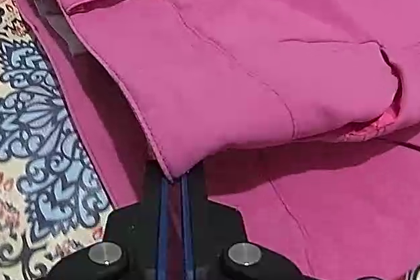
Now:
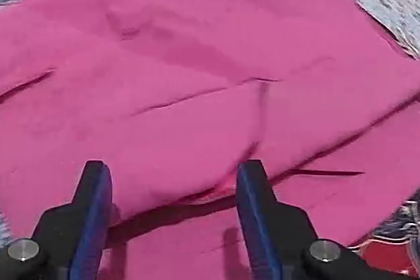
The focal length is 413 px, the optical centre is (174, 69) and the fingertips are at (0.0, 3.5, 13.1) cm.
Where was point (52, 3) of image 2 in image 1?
out of view
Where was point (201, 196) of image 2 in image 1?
[350, 131]
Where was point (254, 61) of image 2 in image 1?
[369, 26]
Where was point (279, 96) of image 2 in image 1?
[397, 62]
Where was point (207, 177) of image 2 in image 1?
[369, 107]
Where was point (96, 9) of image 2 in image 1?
out of view
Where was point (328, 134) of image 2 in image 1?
out of view
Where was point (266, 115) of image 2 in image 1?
[399, 72]
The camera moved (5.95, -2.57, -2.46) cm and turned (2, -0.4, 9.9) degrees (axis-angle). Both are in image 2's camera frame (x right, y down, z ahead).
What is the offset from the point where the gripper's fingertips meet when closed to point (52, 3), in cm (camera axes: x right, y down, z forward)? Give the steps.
Match in image 1: out of view, so can't triangulate
Depth ≈ 22.7 cm
Right of the camera ≈ -7.0 cm
Down from the camera ≈ -3.8 cm
From the fingertips = (right, down, depth) - fingertips = (-7.0, -3.8, 22.7) - (0.0, 3.5, 13.1) = (-7.0, -7.3, 9.6) cm
Would the fingertips close on that exact spot? no
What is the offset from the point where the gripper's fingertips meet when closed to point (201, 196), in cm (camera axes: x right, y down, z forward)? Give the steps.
Match in image 1: (350, 131)
Lens distortion: too large to triangulate
Depth ≈ 15.8 cm
Right of the camera ≈ 1.1 cm
Down from the camera ≈ 5.1 cm
From the fingertips = (right, down, depth) - fingertips = (1.1, 5.1, 15.8) - (0.0, 3.5, 13.1) = (1.1, 1.6, 2.7) cm
Would the fingertips close on that exact spot? no
